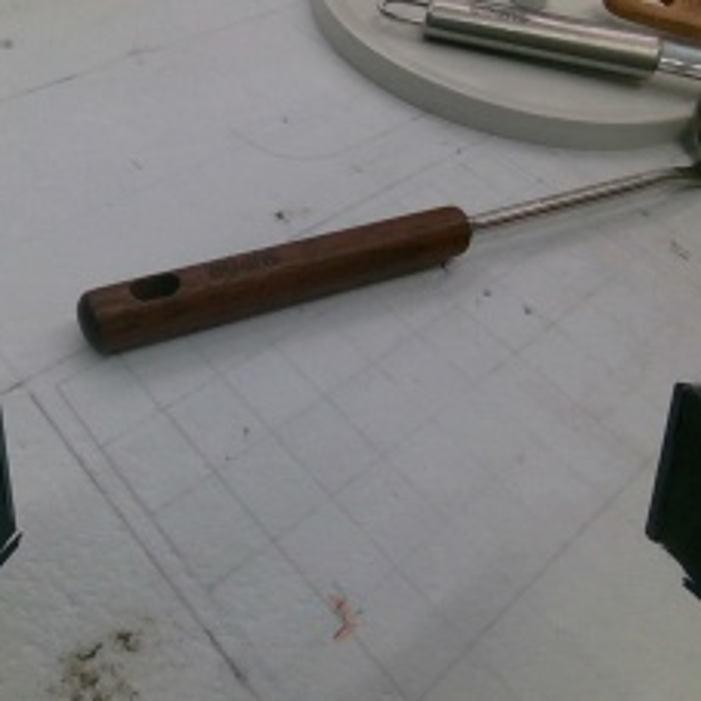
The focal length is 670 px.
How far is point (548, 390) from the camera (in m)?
0.200
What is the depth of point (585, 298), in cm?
22.4
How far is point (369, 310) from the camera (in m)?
0.213
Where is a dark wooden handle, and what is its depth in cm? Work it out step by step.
Pixel: (273, 279)
Opposite edges: (80, 327), (470, 229)
Apparent span = √((470 − 80)² + (327 − 229)²) = 402 px
Real span ≈ 12.7 cm
Distance = focal length × real span / apparent span = 670 × 12.7 / 402 = 21.2 cm
